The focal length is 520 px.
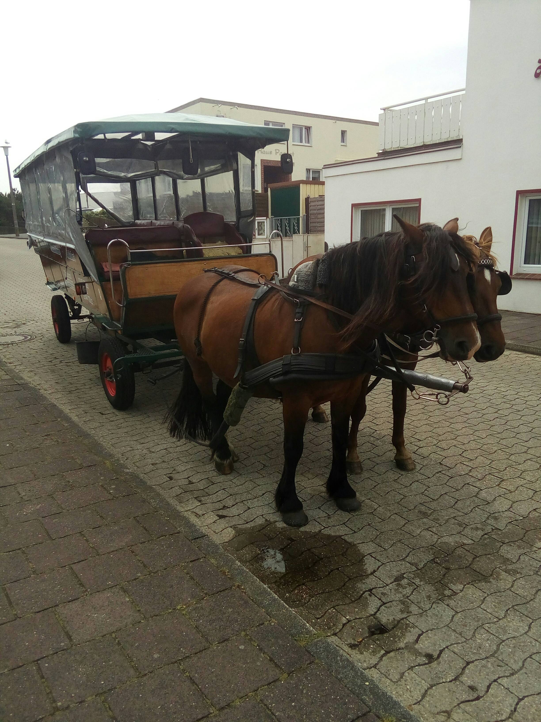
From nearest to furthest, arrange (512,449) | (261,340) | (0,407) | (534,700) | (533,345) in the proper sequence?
(534,700) → (261,340) → (512,449) → (0,407) → (533,345)

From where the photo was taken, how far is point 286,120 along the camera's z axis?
29.3 m

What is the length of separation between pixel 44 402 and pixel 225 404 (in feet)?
7.76

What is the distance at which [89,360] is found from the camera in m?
5.91

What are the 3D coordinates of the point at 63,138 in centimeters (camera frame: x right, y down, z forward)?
(-207, -223, 522)

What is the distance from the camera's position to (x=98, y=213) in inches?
261

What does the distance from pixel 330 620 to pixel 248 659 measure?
1.53ft

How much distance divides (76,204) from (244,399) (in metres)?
3.47

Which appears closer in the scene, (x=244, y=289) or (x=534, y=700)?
(x=534, y=700)

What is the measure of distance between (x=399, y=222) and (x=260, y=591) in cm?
192

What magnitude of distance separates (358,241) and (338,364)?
691mm

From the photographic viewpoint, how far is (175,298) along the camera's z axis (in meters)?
4.93

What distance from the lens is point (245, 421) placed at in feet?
16.9

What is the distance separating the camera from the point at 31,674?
2111 mm

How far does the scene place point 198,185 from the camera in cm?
651

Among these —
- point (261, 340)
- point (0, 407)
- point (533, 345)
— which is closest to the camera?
point (261, 340)

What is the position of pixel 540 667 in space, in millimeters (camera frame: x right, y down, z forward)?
(1120, 1269, 2166)

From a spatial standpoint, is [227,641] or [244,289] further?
[244,289]

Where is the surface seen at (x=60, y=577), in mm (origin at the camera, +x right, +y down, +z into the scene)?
(-1102, 1131, 2734)

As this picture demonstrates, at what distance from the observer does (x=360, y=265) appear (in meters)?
2.86

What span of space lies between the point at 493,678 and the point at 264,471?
7.26 feet

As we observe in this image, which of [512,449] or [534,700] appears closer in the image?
[534,700]

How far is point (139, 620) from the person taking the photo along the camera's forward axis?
7.91 ft
